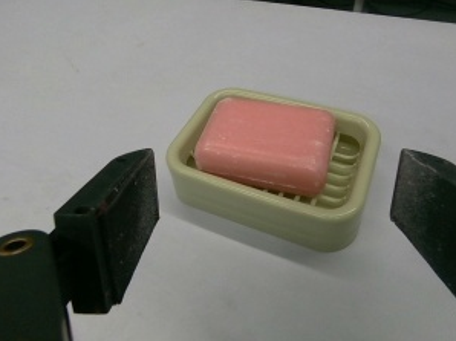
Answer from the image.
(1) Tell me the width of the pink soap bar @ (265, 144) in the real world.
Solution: Approx. 5.3 centimetres
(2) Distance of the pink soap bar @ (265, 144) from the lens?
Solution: Approx. 18.7 centimetres
